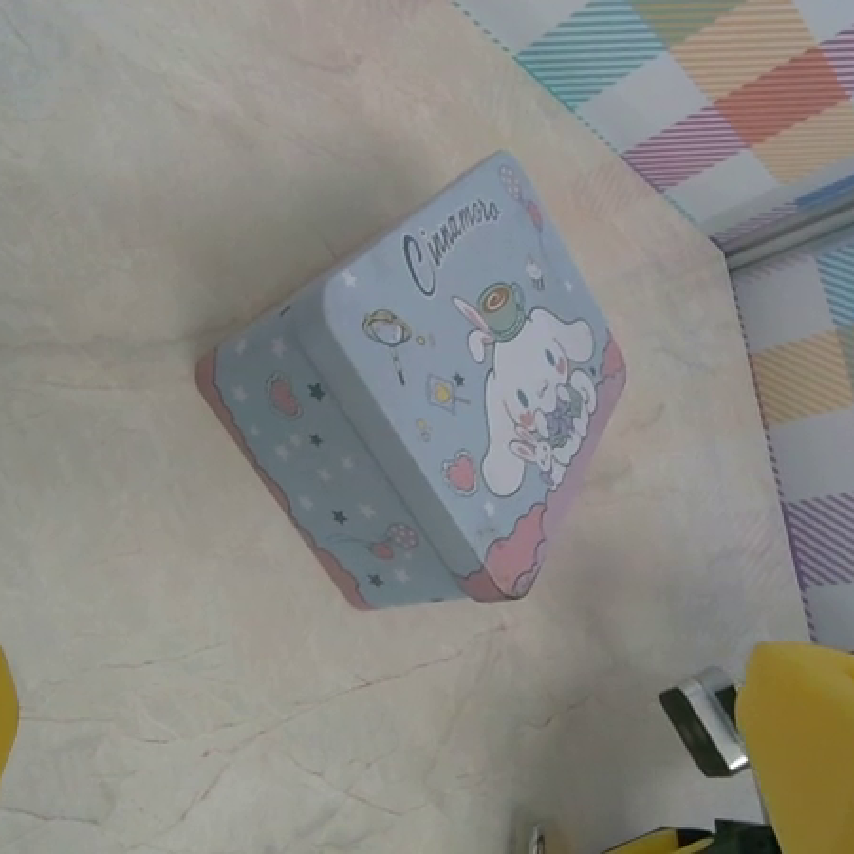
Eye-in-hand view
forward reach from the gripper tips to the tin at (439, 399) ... 0.161m
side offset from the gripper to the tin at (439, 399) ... right 0.023m
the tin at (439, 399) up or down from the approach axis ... down
